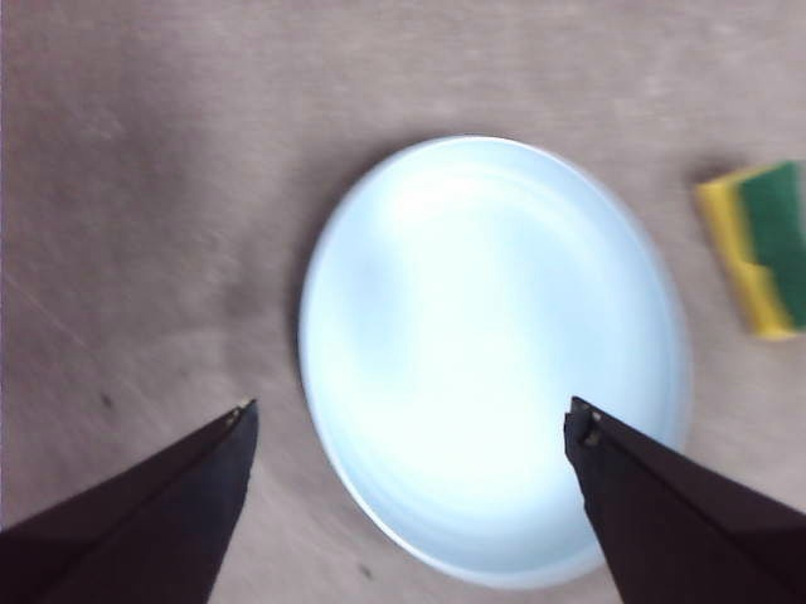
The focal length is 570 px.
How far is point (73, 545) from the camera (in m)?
0.07
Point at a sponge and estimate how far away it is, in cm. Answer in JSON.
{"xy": [761, 246], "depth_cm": 36.1}
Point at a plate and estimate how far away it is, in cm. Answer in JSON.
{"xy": [493, 352], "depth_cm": 28.8}
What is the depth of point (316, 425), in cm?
23.7
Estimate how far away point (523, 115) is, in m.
0.33
